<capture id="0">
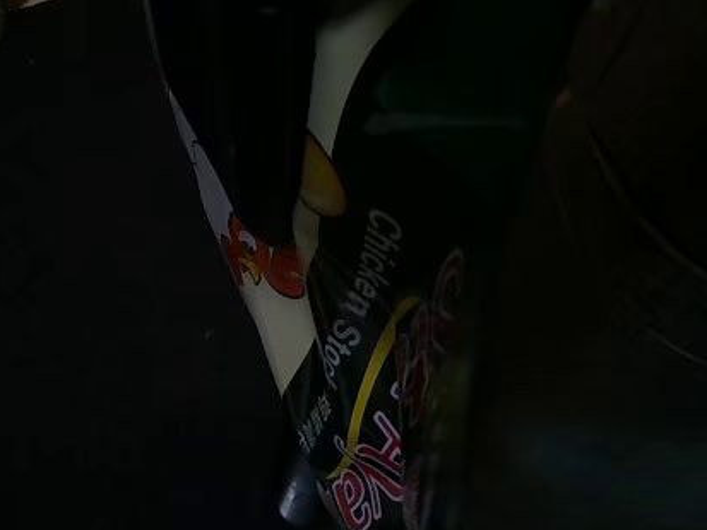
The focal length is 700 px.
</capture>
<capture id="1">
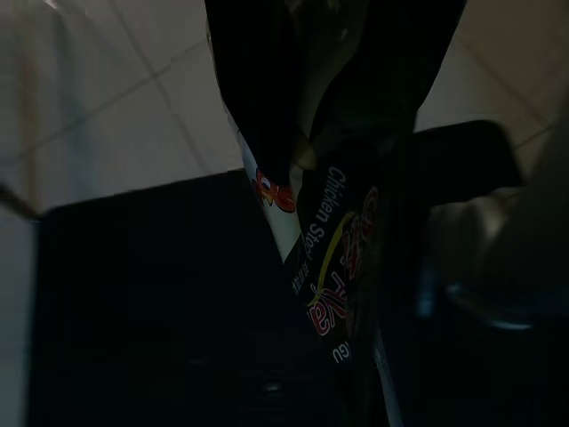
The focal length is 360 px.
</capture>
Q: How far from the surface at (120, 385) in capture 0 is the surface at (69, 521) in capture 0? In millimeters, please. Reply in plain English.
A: Roughly 134 millimeters in a straight line.
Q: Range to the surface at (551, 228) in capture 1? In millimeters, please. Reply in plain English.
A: The surface at (551, 228) in capture 1 sits about 223 millimeters away.
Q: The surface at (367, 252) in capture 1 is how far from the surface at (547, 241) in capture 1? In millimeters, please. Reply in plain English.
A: My estimate is 185 millimeters.
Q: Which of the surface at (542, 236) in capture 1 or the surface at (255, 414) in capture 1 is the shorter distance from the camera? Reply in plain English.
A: That would be the surface at (542, 236) in capture 1.
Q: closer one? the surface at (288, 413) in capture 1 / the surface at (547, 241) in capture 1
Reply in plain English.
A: It looks like the surface at (547, 241) in capture 1 is nearer.
